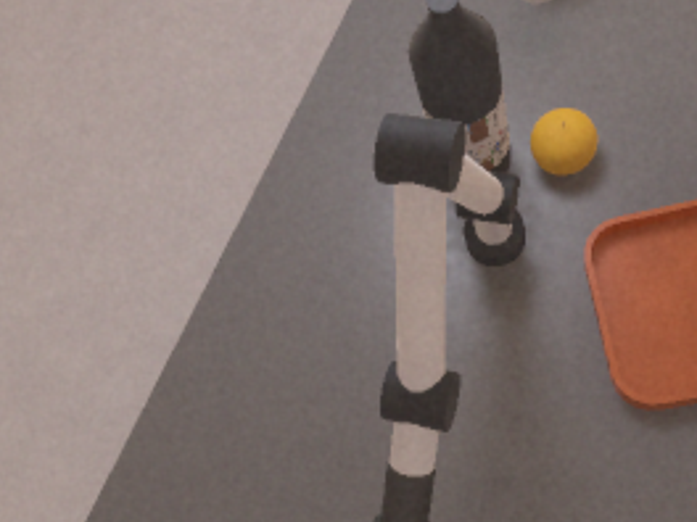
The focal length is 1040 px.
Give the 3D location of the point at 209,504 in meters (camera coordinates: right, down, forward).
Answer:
(-0.159, 0.280, 1.169)

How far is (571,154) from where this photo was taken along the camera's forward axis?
117.9 centimetres

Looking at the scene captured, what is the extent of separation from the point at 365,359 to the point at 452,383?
0.34m

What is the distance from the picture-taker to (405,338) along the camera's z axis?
0.85m

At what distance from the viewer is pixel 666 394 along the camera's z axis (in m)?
1.11

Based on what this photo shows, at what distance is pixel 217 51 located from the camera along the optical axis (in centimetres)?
223.4

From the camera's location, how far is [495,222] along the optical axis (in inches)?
43.81

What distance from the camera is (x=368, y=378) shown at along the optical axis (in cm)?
118.8

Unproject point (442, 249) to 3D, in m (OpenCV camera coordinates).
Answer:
(0.073, -0.008, 0.818)

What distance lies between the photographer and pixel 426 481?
0.90 meters

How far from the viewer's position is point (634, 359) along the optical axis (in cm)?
112.9

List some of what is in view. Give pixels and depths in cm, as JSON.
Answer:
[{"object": "bottle", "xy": [463, 77], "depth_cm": 103.6}]
